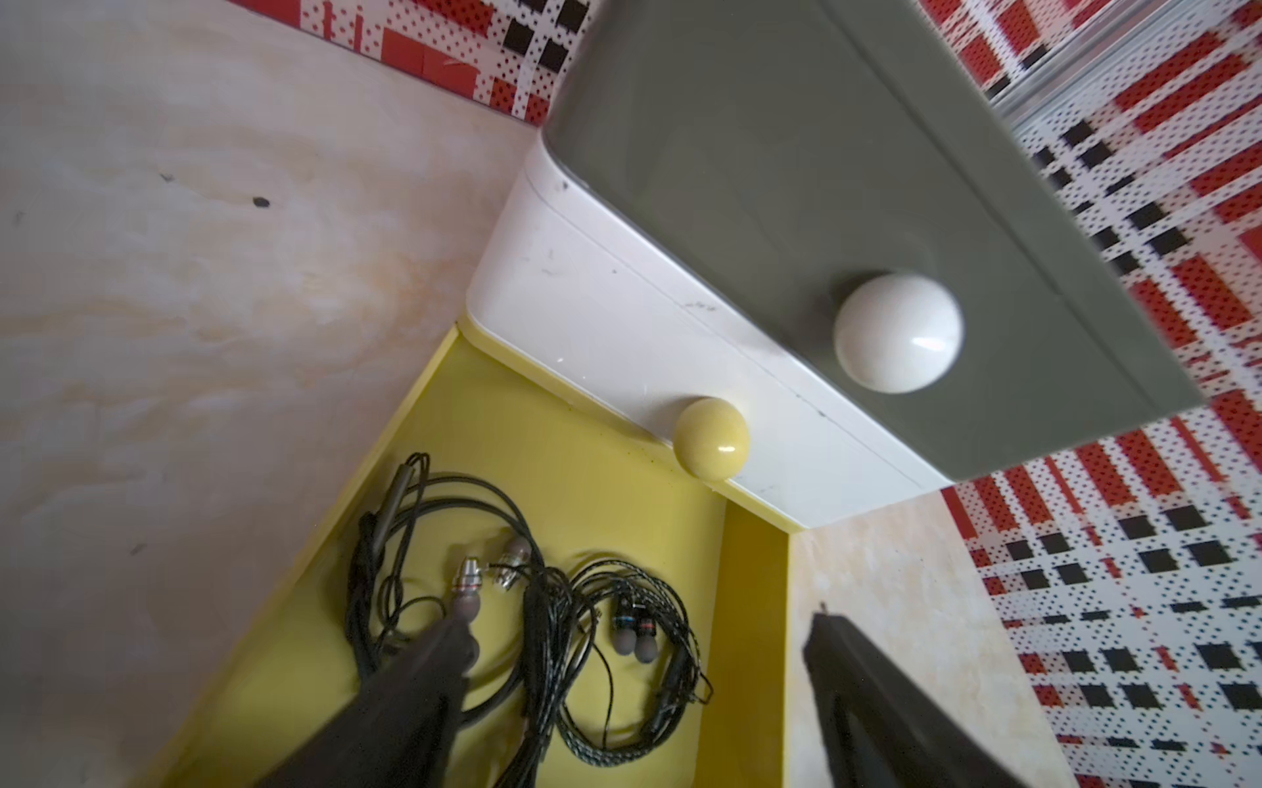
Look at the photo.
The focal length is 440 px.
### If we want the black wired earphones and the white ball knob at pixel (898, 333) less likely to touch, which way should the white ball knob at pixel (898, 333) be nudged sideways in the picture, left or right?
right

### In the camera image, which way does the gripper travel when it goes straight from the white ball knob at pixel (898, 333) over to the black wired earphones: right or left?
left

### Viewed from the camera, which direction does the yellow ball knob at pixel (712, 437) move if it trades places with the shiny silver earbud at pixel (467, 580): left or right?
left

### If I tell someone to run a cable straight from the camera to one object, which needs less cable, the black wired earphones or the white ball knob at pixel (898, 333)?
the white ball knob

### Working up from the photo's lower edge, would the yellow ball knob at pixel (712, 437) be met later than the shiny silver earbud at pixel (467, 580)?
yes

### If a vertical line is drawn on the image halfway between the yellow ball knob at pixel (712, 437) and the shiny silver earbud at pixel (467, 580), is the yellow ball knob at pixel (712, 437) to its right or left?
right

